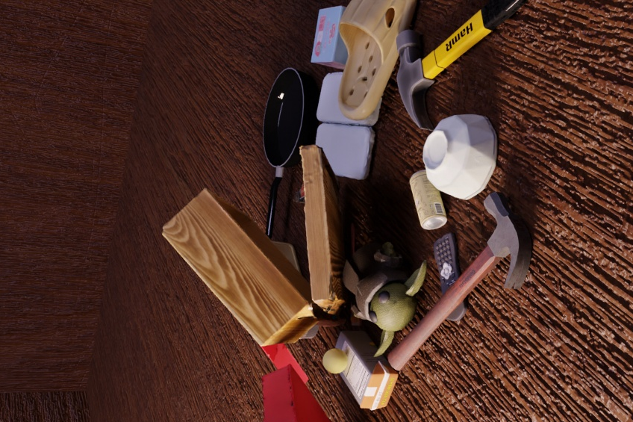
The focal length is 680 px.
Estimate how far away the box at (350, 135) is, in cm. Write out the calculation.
Opposite edges: (341, 72), (328, 162)
True span ~ 16.3 cm
Span in pixels = sqrt((341 - 328)**2 + (162 - 72)**2) = 91 px
Depth = focal length * true span / span in pixels = 680 * 16.3 / 91 = 121.8 cm
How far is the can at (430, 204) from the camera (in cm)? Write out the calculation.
Opposite edges: (419, 170), (436, 229)
True span ~ 8.8 cm
Span in pixels = sqrt((436 - 419)**2 + (229 - 170)**2) = 61 px
Depth = focal length * true span / span in pixels = 680 * 8.8 / 61 = 98.1 cm
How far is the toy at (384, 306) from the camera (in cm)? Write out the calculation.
Opposite edges: (385, 242), (384, 352)
True span ~ 16.8 cm
Span in pixels = sqrt((385 - 384)**2 + (352 - 242)**2) = 110 px
Depth = focal length * true span / span in pixels = 680 * 16.8 / 110 = 103.9 cm
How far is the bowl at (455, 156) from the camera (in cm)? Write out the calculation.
Opposite edges: (459, 114), (459, 199)
True span ~ 11.4 cm
Span in pixels = 199 - 114 = 85 px
Depth = focal length * true span / span in pixels = 680 * 11.4 / 85 = 91.2 cm
